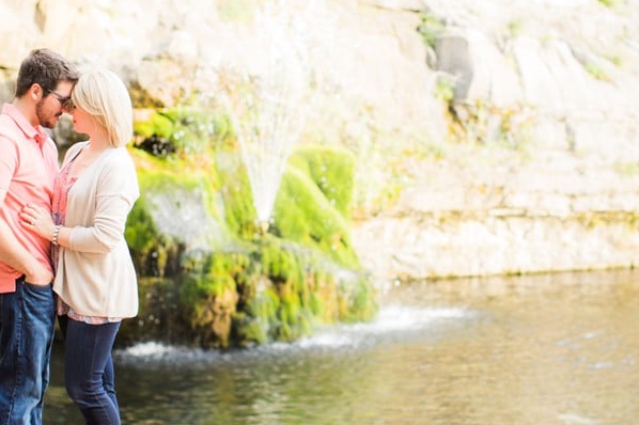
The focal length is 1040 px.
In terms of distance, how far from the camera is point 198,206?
1140 cm

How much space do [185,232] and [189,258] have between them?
1.17ft

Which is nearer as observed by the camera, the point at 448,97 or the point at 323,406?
the point at 323,406

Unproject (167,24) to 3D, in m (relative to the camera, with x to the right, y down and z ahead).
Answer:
(-2.54, -3.16, 17.63)

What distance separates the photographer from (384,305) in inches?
524

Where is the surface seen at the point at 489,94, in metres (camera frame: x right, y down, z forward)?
(3.06, -2.12, 18.55)

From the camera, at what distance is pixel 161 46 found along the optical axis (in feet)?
41.6

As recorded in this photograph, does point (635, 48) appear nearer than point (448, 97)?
No

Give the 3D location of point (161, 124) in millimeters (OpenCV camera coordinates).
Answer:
(-1775, -997, 11918)

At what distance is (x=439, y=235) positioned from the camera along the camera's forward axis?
16557 millimetres

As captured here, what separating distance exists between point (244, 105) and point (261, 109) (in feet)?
1.61

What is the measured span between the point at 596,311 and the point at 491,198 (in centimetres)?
424

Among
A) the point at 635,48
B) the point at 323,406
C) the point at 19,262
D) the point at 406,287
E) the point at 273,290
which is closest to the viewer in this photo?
the point at 19,262

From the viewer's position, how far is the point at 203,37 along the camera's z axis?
17247mm

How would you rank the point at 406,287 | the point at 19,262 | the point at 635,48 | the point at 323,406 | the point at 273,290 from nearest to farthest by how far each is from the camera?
the point at 19,262
the point at 323,406
the point at 273,290
the point at 406,287
the point at 635,48

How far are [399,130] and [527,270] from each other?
10.3ft

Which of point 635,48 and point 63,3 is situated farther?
point 635,48

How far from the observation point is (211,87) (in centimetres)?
1247

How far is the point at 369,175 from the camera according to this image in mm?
16103

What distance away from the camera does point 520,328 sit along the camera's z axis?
11352mm

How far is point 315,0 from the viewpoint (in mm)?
20554

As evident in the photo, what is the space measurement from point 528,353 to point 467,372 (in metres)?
1.06

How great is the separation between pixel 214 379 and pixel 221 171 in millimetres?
3637
